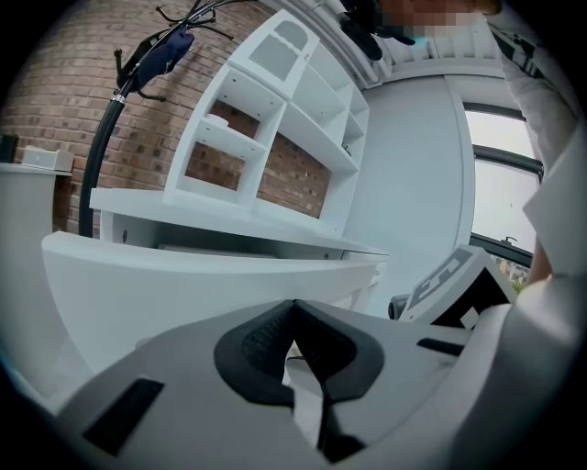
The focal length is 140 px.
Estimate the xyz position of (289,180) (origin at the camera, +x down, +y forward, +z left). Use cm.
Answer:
(-38.5, 96.2, 3.0)

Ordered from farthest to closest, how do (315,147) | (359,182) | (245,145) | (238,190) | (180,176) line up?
(359,182)
(315,147)
(238,190)
(245,145)
(180,176)

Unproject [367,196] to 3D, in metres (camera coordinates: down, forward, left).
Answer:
(-0.338, 1.164, -0.676)

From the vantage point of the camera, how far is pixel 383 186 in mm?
1063

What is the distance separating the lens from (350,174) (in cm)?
99.8

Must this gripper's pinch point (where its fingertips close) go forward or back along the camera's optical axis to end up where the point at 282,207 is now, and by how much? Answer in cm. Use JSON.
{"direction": "forward", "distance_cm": 78.8}

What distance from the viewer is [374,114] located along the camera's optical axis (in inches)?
44.33

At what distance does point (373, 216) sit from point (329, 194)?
43.4 centimetres

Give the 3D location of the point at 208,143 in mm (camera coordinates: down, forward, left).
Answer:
(-401, 497, 378)

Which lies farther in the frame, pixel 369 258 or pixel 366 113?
pixel 366 113

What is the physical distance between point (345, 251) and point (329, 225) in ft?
2.565

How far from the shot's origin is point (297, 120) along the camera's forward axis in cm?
59.9

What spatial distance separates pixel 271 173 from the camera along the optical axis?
859 millimetres

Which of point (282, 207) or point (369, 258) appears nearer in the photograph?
point (369, 258)

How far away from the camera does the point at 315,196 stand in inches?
46.17

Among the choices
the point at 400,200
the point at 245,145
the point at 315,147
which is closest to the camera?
the point at 245,145

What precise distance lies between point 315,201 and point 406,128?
3.840 ft

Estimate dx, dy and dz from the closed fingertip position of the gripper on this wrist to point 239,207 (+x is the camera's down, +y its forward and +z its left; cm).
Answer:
(-15.2, 37.9, 20.7)

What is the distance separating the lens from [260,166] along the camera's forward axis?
1.626 ft

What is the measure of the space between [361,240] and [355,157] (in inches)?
27.43

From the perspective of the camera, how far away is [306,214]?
45.63 inches

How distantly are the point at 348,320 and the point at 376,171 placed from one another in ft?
4.682

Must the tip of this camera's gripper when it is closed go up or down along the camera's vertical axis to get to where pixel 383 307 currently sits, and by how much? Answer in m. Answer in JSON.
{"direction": "down", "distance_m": 0.549}

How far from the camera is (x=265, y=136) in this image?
0.524 metres

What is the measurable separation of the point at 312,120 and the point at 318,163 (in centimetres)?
52.4

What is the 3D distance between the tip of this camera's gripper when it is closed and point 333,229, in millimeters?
999

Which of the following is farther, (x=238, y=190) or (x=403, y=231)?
(x=403, y=231)
